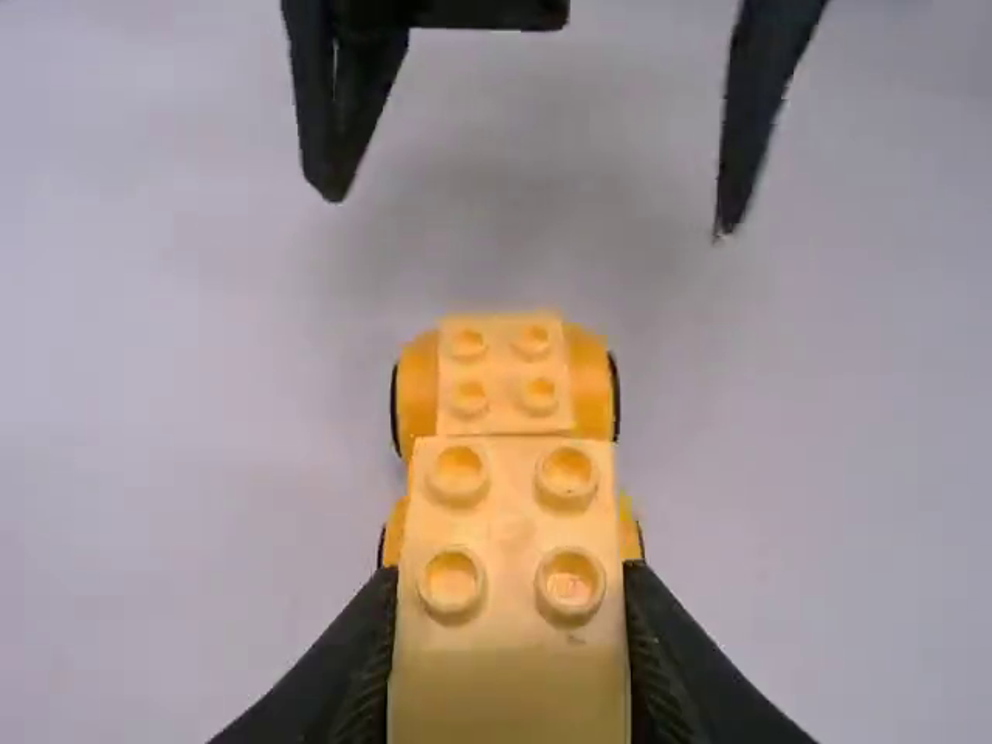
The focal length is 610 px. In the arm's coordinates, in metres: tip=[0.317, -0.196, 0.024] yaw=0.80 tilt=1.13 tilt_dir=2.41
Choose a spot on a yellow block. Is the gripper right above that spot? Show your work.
Yellow block: pixel (507, 659)
Where the gripper would land: (512, 597)
Offset right in the image ≈ 0.000 m
Offset up in the image ≈ -0.011 m
Image right, in the arm's axes = (cos(yaw), sin(yaw)) = (cos(0.80), sin(0.80)) = (0.697, 0.717)
Image up, in the arm's axes = (-sin(yaw), cos(yaw)) = (-0.717, 0.697)
Move = offset right × image right + offset up × image up = 0.000 × (0.697, 0.717) + (-0.011) × (-0.717, 0.697) = (0.008, -0.008) m
New position = tip + move = (0.317, -0.196) + (0.008, -0.008) = (0.325, -0.204) m
Length of the move = √(0.008² + (-0.008)²) = 0.011 m
Lined up (within 0.02 m)? 0.011 < 0.02, so yes
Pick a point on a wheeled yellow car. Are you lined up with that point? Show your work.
Wheeled yellow car: pixel (591, 380)
Where the gripper would land: (512, 597)
Offset right in the image ≈ 0.016 m
Offset up in the image ≈ 0.049 m
Image right, in the arm's axes = (cos(yaw), sin(yaw)) = (cos(0.80), sin(0.80)) = (0.697, 0.717)
Image up, in the arm's axes = (-sin(yaw), cos(yaw)) = (-0.717, 0.697)
Move = offset right × image right + offset up × image up = 0.016 × (0.697, 0.717) + 0.049 × (-0.717, 0.697) = (-0.024, 0.046) m
New position = tip + move = (0.317, -0.196) + (-0.024, 0.046) = (0.293, -0.150) m
Length of the move = √((-0.024)² + 0.046²) = 0.052 m
Lined up (within 0.02 m)? 0.052 ≥ 0.02, so no
